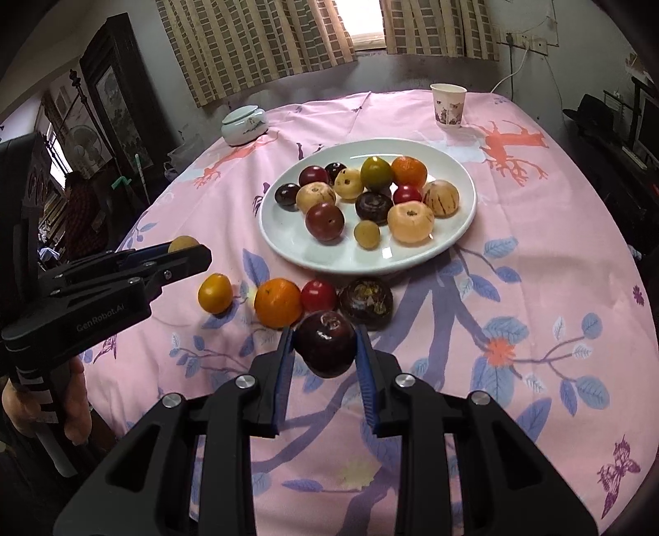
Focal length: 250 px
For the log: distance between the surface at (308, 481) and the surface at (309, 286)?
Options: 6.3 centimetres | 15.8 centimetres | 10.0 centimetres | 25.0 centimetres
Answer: 15.8 centimetres
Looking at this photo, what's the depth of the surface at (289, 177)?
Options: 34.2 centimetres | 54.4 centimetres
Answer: 34.2 centimetres
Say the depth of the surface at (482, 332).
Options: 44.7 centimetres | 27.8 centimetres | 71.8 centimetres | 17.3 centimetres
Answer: 17.3 centimetres
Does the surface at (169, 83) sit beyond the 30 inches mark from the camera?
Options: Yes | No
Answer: Yes
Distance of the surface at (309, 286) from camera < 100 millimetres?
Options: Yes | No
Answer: No
